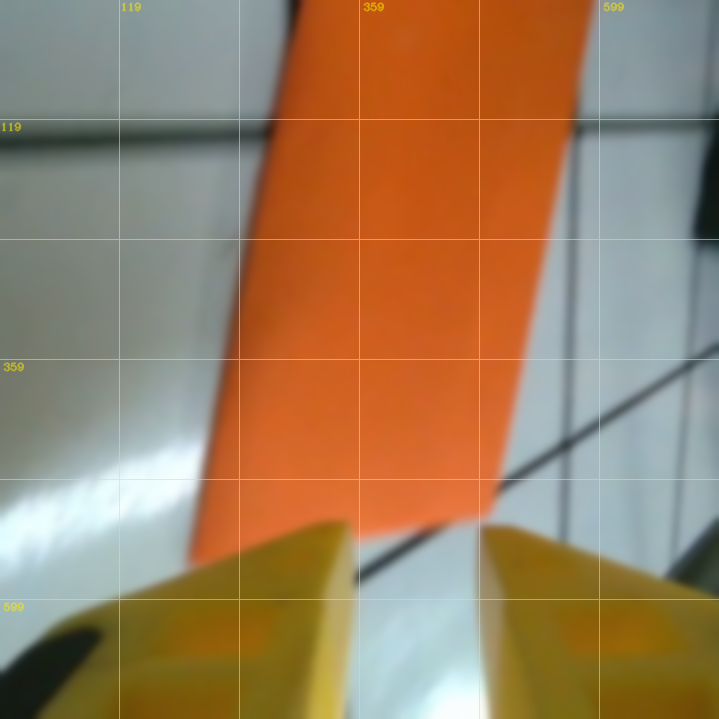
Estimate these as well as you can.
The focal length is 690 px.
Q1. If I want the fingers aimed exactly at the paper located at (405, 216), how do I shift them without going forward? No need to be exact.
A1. Slide 0.00 m left and 0.02 m up.

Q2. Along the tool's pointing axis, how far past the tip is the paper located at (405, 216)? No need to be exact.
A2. Roughly 0.08 m ahead of the tips.

